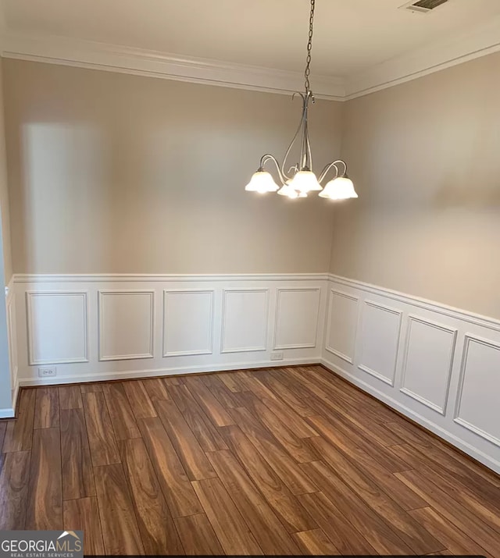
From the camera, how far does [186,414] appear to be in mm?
3516

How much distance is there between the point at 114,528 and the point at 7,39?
3.39 metres

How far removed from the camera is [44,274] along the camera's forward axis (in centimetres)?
374

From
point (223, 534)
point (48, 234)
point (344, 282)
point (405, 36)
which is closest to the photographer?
point (223, 534)

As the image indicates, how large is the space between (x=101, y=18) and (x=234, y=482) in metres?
3.10

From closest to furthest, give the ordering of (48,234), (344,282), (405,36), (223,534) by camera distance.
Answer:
1. (223,534)
2. (405,36)
3. (48,234)
4. (344,282)

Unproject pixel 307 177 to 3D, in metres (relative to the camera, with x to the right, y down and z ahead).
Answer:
(0.29, -0.51, 2.27)

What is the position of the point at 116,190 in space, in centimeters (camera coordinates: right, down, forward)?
(-113, -75, 382)

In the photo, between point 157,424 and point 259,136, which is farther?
point 259,136

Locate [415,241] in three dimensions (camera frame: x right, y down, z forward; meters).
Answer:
(1.28, -0.29, 3.51)

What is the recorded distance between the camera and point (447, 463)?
9.93 feet

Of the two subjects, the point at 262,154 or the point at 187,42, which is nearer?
the point at 187,42

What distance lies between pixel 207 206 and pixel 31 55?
178 cm

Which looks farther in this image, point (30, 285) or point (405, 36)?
point (30, 285)

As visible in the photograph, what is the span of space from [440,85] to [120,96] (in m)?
2.48

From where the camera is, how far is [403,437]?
3.34m

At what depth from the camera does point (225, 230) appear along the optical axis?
13.8 ft

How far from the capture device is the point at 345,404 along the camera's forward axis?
3.85 meters

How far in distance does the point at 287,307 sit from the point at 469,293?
1865 millimetres

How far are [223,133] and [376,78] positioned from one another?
1.39 m

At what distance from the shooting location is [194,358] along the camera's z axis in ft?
14.2

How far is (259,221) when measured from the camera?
4.31 meters

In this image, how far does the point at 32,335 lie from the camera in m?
3.78
